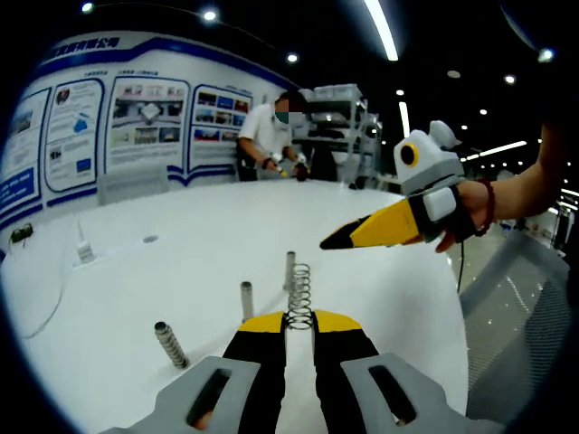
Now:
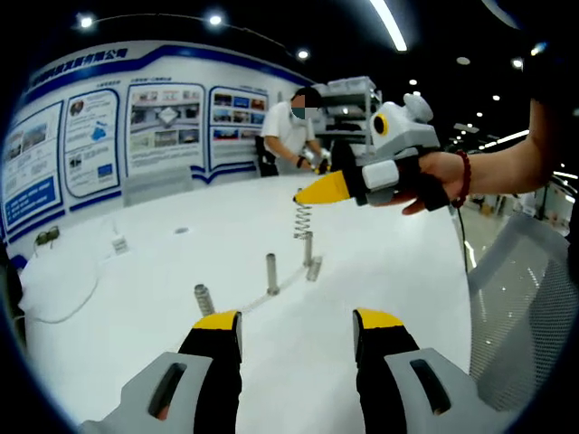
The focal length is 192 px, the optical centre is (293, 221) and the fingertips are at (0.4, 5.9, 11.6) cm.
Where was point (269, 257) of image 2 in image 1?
[244, 286]
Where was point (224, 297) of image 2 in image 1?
[192, 327]
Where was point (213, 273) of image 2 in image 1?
[182, 295]
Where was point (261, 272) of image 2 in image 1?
[236, 300]
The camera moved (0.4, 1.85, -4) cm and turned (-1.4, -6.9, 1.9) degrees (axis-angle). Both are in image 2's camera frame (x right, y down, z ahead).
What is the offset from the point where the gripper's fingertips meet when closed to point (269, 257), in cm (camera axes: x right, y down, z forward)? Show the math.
Match in image 1: (244, 286)
Lens distortion: too large to triangulate
Depth ~ 22.4 cm
Right of the camera = (x - centre x) * depth / focal length = (269 - 293) * 22.4 / 192 = -2.8 cm
Down from the camera = (y - centre y) * depth / focal length = (257 - 221) * 22.4 / 192 = 4.2 cm
Offset = (right, down, depth) - fingertips = (-2.8, 4.2, 22.4) - (0.4, 5.9, 11.6) = (-3.2, -1.7, 10.8) cm
Would the fingertips close on that exact spot? no
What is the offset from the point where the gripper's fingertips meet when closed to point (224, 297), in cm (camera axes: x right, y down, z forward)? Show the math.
Match in image 1: (192, 327)
Lens distortion: too large to triangulate
Depth ~ 23.1 cm
Right of the camera ~ -9.2 cm
Down from the camera ~ 10.0 cm
Offset = (right, down, depth) - fingertips = (-9.2, 10.0, 23.1) - (0.4, 5.9, 11.6) = (-9.6, 4.1, 11.5) cm
Would the fingertips close on that exact spot? no
